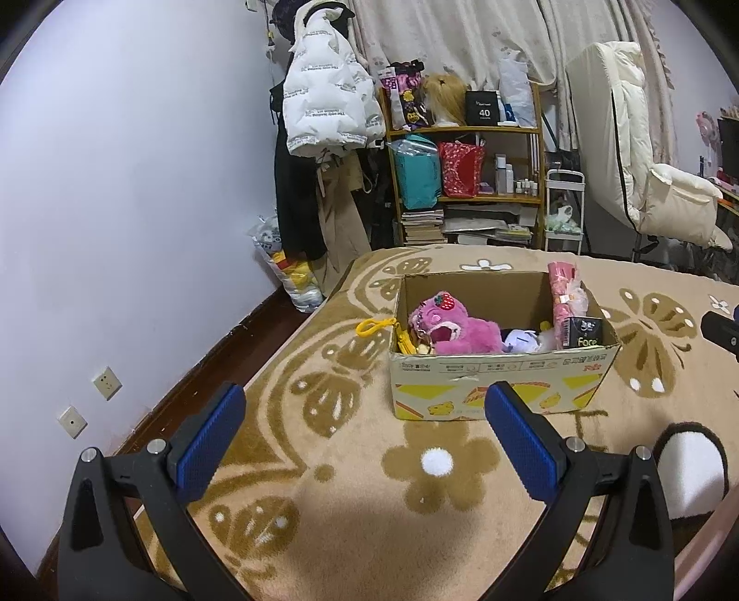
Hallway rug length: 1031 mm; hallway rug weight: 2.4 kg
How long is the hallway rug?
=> The hallway rug is 1031 mm long.
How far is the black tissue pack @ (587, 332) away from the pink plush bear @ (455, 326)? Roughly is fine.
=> 16 cm.
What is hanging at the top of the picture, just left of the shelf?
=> A white puffy jacket
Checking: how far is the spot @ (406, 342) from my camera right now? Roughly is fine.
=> 29 cm.
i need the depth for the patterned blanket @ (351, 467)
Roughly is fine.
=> 26 cm.
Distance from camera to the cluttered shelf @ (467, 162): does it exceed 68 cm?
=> Yes.
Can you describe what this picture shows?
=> A gripper reaches over a bed with a tan flower-patterned blanket, where an open box holds a pink plush toy and other items, with hanging clothes, a shelf and a cream chair behind.
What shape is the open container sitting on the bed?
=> Rectangular, like a box
